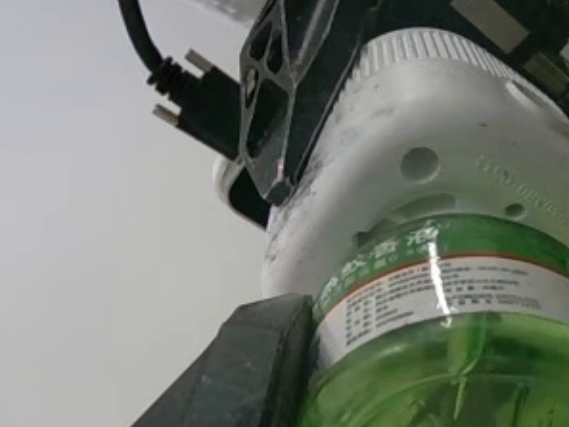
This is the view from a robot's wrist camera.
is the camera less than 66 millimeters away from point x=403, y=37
nope
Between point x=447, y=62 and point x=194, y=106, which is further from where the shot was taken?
point x=194, y=106
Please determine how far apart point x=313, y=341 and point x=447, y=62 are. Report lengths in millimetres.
51 millimeters
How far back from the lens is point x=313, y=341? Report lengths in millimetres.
93 millimeters
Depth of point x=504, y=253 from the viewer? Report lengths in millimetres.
88 millimeters
